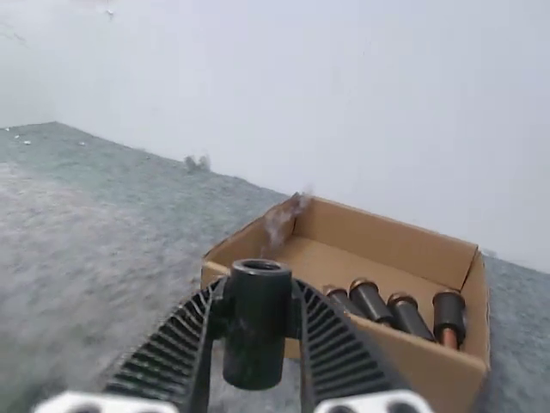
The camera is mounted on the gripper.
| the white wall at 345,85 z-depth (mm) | 413 |
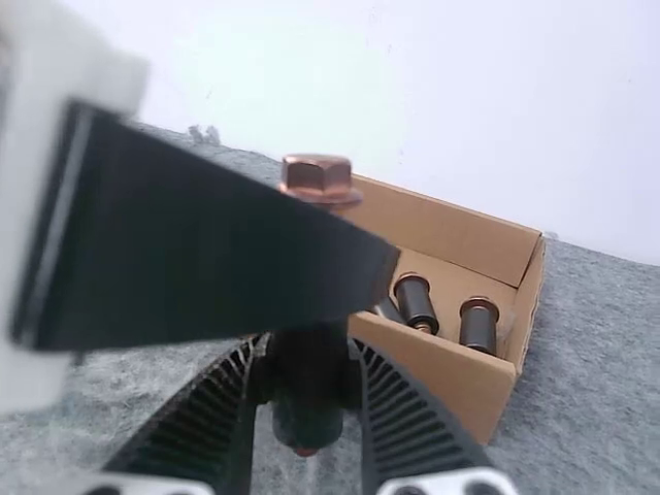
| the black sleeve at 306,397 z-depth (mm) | 112 |
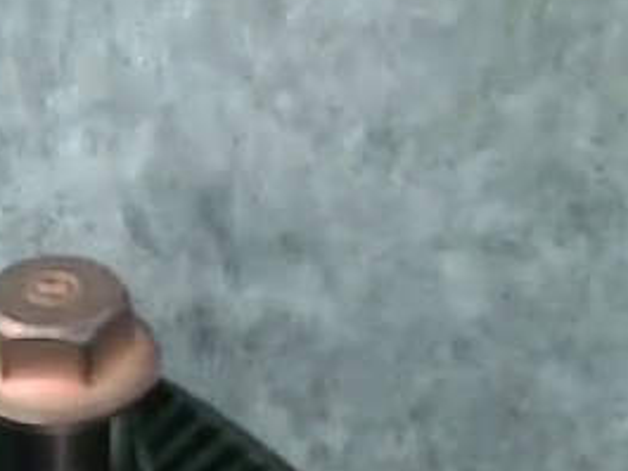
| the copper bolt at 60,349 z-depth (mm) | 103 |
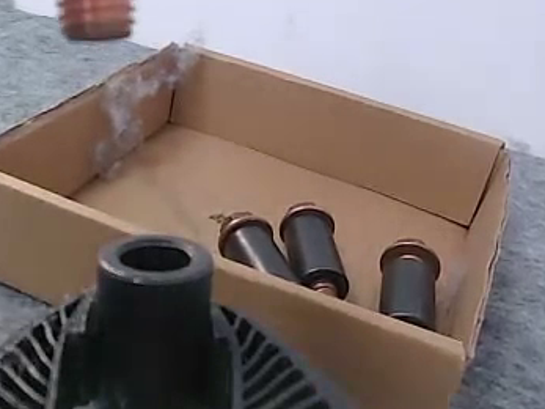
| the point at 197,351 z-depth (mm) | 114 |
